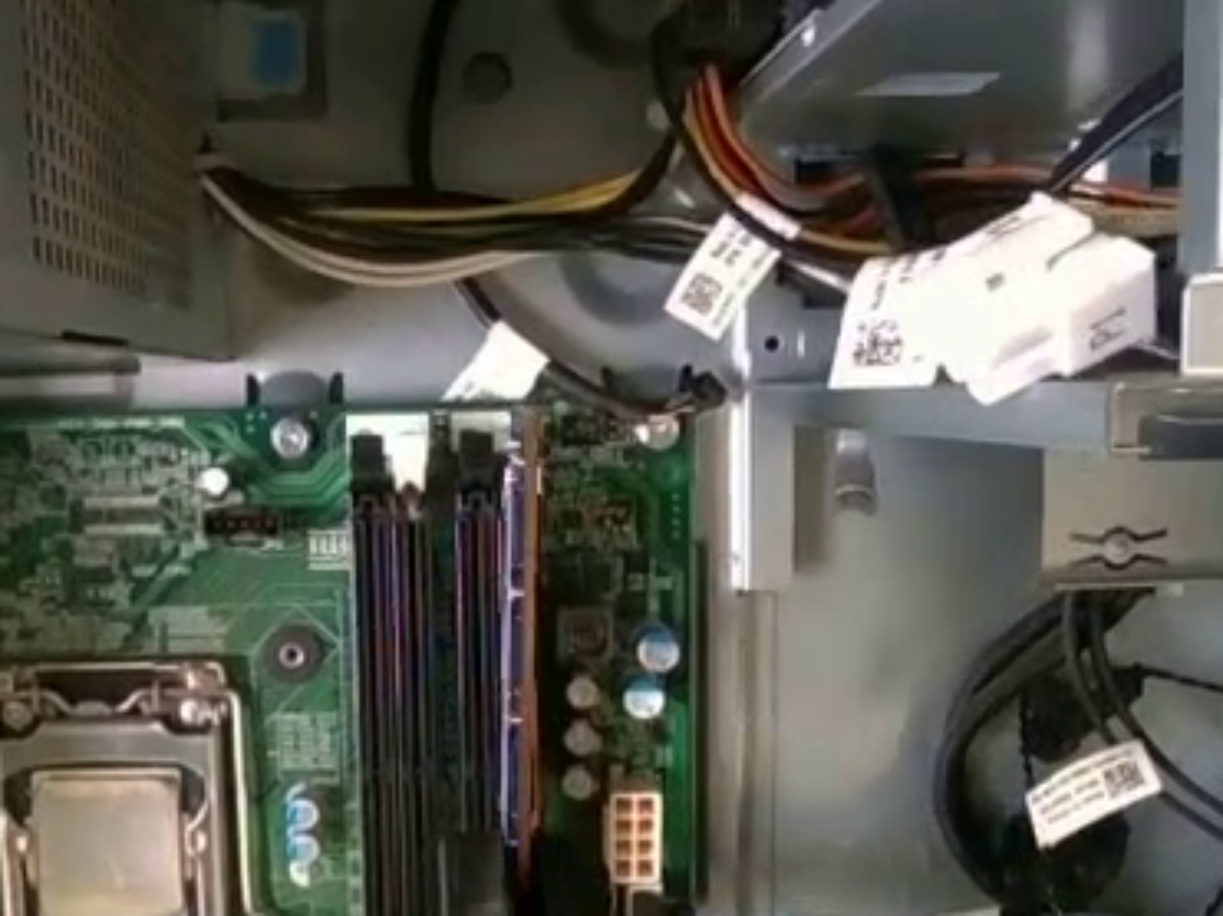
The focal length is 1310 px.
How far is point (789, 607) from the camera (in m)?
0.278
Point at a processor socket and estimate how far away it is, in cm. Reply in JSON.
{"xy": [123, 759], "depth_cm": 26.1}
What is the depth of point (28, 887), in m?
0.263
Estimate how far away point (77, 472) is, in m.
0.259
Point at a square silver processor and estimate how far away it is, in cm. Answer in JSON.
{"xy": [107, 825], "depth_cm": 26.2}
